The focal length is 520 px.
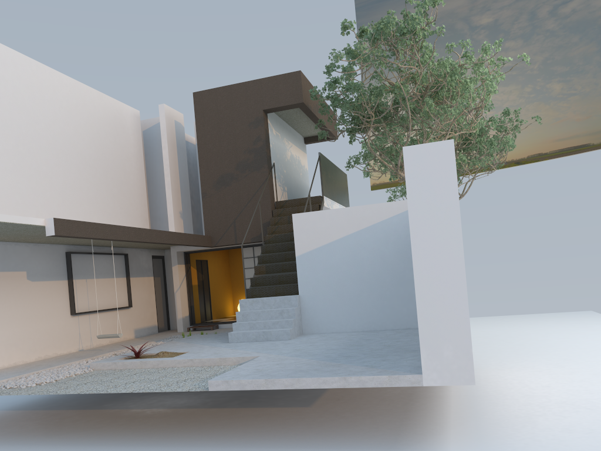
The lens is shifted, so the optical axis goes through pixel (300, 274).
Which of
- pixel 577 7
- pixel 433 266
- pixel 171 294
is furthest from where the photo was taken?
pixel 577 7

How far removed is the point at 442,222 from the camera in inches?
197

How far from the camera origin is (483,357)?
32.3 ft

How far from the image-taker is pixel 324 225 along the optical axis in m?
9.47

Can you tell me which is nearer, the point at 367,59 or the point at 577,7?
the point at 367,59

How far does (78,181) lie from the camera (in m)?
11.0

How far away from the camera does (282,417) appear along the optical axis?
267 inches

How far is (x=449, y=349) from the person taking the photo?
501cm

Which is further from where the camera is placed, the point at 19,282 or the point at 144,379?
the point at 19,282

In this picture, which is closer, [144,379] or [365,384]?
[365,384]

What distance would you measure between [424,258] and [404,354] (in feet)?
5.74

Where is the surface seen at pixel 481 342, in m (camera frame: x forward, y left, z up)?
(11.76, -4.11, -1.53)

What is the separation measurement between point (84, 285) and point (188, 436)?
5863 mm

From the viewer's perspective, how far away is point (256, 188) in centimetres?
1212

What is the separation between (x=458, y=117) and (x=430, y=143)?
6.36 metres

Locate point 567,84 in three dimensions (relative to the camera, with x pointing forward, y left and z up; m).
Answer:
(19.34, -9.95, 7.09)

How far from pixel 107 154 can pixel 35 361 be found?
508 cm

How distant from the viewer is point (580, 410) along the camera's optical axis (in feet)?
19.6

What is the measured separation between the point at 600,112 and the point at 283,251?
1453 centimetres

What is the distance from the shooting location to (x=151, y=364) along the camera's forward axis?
7.81 meters

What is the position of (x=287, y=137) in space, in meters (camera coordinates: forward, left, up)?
(13.79, 0.34, 3.66)

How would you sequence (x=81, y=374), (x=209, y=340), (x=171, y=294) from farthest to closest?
(x=171, y=294) → (x=209, y=340) → (x=81, y=374)

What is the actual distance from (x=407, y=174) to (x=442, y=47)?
64.7ft
